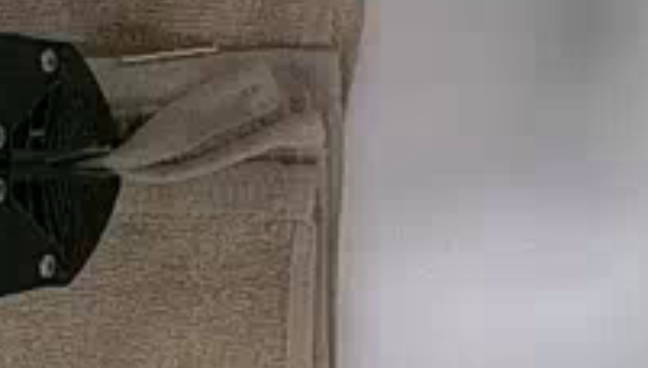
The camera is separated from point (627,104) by 301 millimeters.
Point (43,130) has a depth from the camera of 181 millimeters.
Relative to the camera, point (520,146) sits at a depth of 292 millimeters.
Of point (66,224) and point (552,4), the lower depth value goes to point (66,224).
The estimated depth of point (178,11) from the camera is 216 millimeters.
